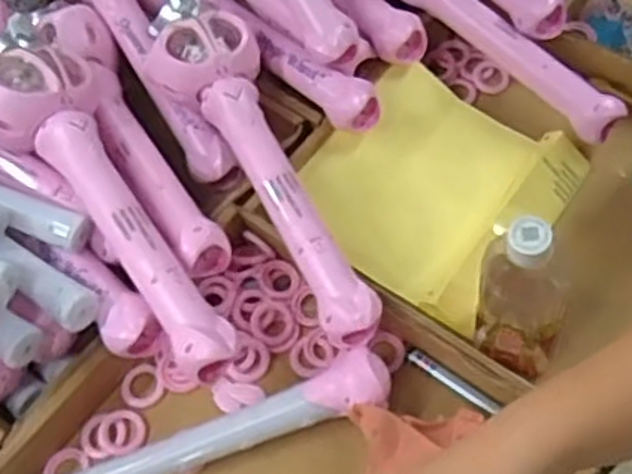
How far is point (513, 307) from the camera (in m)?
0.601
